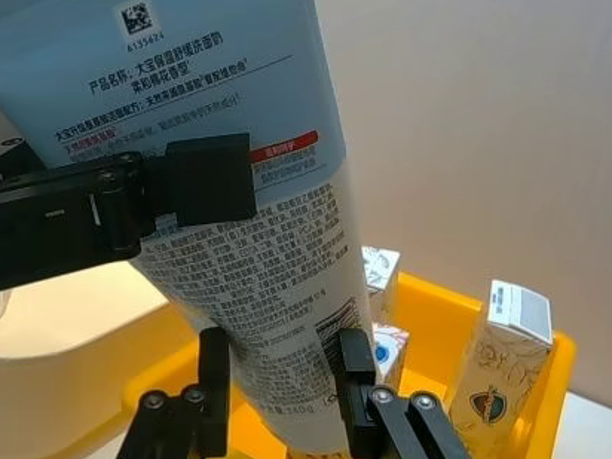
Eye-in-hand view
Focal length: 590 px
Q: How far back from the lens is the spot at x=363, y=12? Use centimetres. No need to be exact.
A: 48 centimetres.
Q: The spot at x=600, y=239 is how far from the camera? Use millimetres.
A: 438 millimetres or so.
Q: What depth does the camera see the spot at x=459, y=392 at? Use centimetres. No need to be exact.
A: 35 centimetres, roughly.
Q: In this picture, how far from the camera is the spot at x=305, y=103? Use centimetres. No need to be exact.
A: 14 centimetres, roughly.
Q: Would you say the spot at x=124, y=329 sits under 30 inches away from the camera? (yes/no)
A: Yes
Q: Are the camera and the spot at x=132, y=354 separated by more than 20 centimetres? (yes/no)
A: Yes
